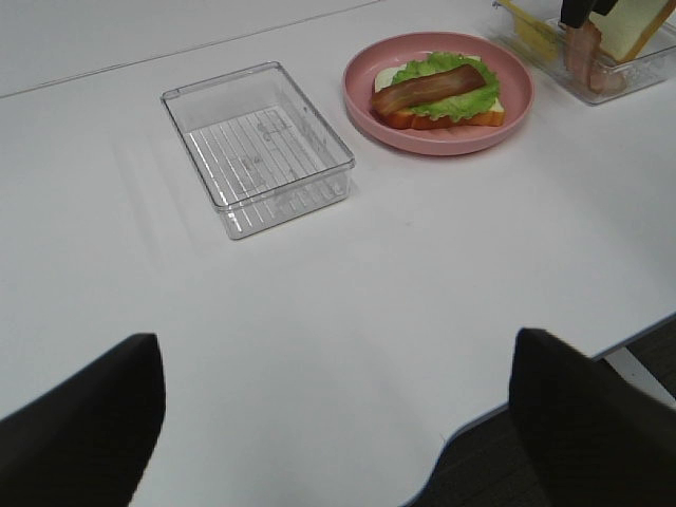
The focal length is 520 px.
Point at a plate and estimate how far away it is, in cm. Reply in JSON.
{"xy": [393, 52], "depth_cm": 63.6}
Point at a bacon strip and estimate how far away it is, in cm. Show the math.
Location: (428, 89)
Opposite edges: (371, 105), (480, 73)
Apparent size = √((480 − 371)² + (105 − 73)²) = 114 px
Actual size ≈ 12.1 cm
Depth = focal length × actual size ÷ apparent size = 520 × 12.1 ÷ 114 = 55.2 cm
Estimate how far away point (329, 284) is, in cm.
43.6
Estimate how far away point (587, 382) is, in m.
0.092
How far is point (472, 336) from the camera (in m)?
0.400
